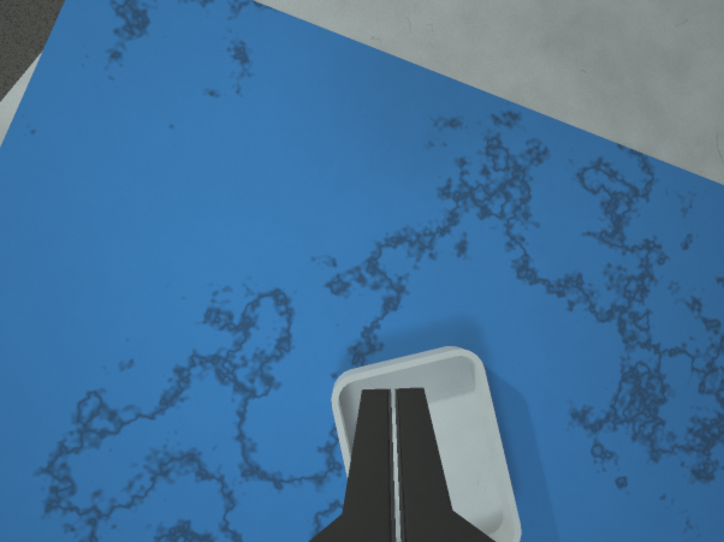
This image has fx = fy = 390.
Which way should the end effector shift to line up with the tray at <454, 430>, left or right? The tray at <454, 430>? right.
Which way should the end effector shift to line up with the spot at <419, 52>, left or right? The spot at <419, 52>? right.
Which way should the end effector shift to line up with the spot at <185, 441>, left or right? The spot at <185, 441>? left.
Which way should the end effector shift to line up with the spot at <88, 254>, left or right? The spot at <88, 254>? left.
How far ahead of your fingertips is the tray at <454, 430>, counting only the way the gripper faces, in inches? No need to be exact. Roughly 2 inches.
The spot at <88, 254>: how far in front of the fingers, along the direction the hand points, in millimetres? 93 millimetres.
